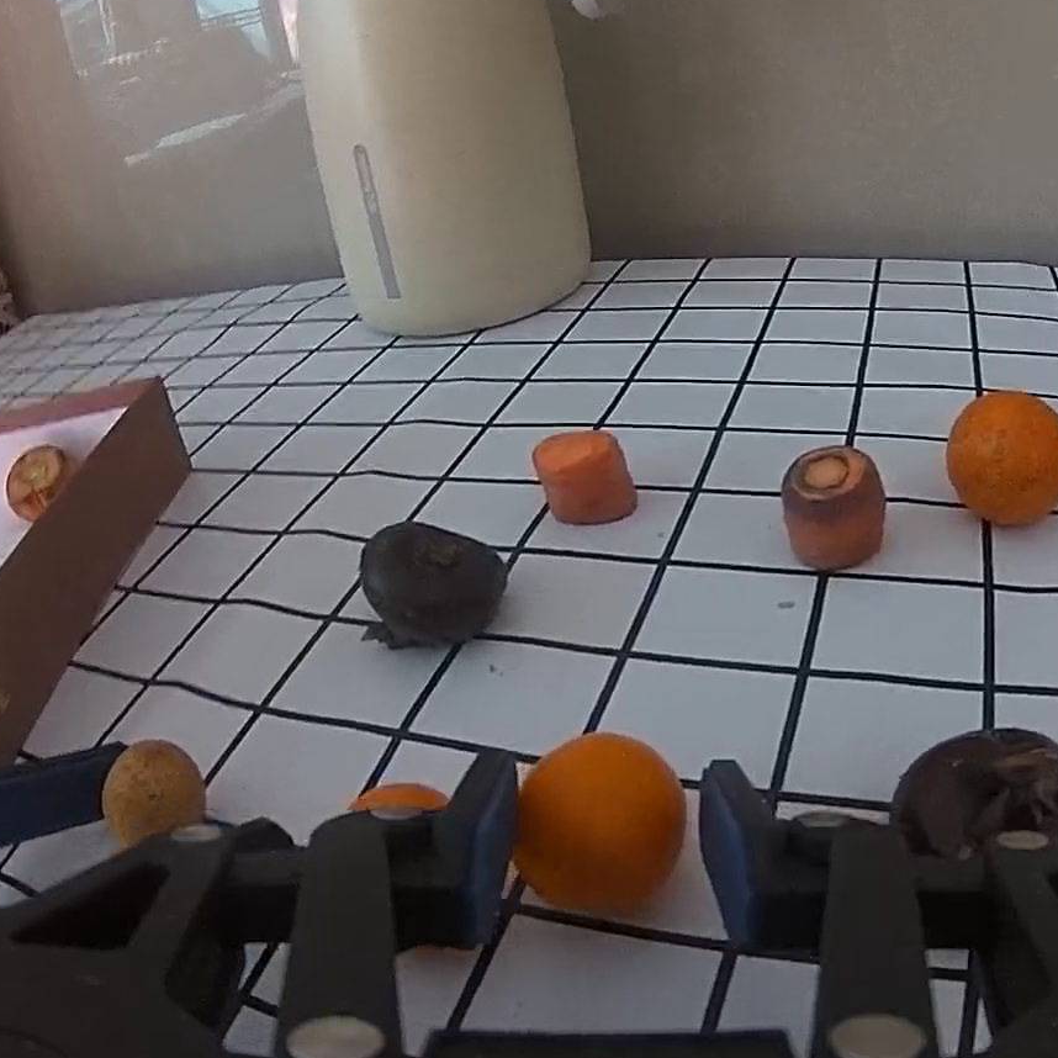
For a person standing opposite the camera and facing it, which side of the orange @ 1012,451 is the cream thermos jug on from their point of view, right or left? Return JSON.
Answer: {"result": "right"}
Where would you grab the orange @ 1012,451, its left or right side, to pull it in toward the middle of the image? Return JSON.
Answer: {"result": "left"}
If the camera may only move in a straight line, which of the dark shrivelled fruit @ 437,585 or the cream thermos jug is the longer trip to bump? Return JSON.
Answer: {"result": "the cream thermos jug"}
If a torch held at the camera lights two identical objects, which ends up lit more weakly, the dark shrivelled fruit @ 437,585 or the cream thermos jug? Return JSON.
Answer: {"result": "the cream thermos jug"}
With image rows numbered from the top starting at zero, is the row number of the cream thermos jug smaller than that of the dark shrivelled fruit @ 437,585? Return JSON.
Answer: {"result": "yes"}
